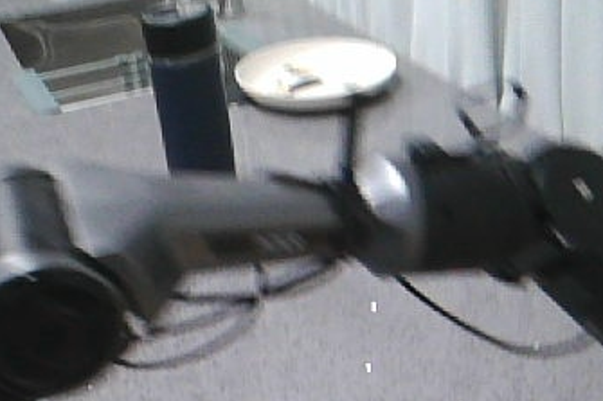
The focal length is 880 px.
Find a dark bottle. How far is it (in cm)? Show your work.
Pixel: (180, 36)
Endpoints: (156, 94), (221, 84)
Span in pixels = sqrt((221 - 156)^2 + (94 - 84)^2) = 66 px
Real span ≈ 6.3 cm
Distance = focal length * real span / span in pixels = 880 * 6.3 / 66 = 84.0 cm
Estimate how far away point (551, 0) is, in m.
0.981
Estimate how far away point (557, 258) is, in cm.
41.0
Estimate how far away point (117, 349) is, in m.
0.348
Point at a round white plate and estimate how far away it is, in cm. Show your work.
Pixel: (305, 72)
Endpoints: (234, 73), (393, 73)
Span in pixels = 393 - 234 = 159 px
Real span ≈ 22.7 cm
Distance = focal length * real span / span in pixels = 880 * 22.7 / 159 = 125.6 cm
